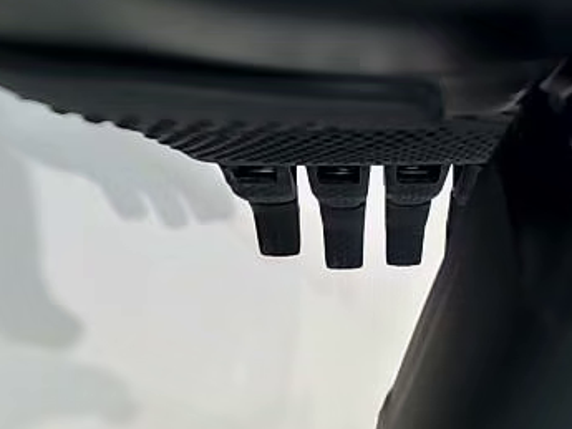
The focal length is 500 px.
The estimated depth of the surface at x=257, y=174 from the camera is 0.122m.
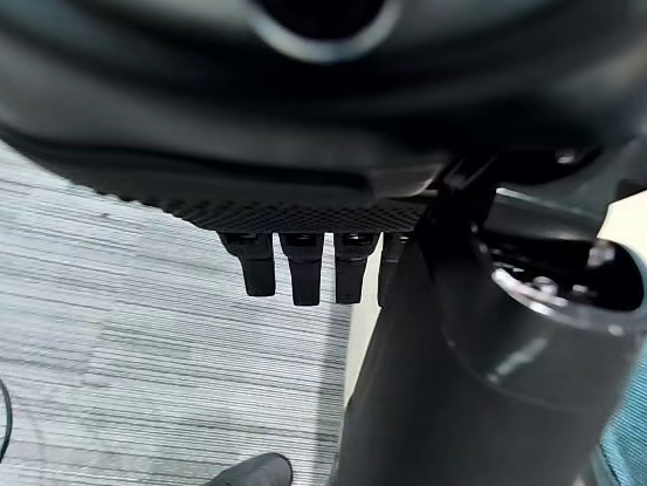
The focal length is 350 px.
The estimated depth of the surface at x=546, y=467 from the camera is 0.057m.
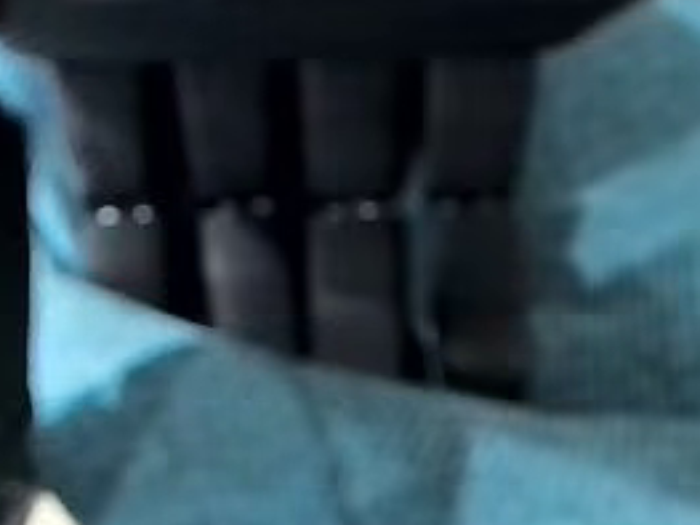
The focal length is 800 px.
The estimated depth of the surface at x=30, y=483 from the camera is 0.087m.
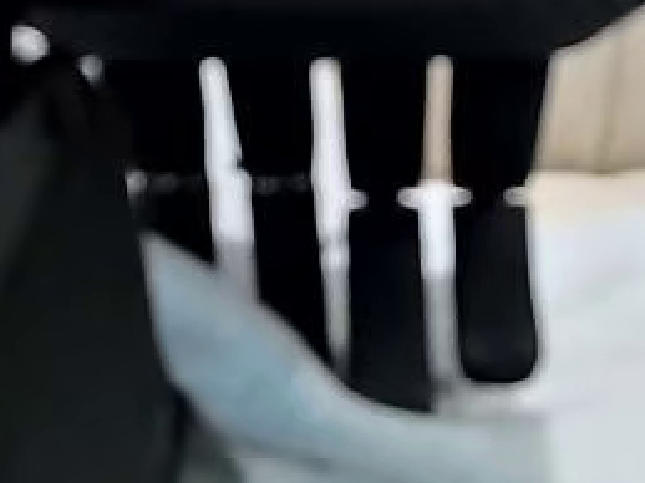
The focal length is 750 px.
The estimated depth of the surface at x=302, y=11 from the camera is 0.069m.
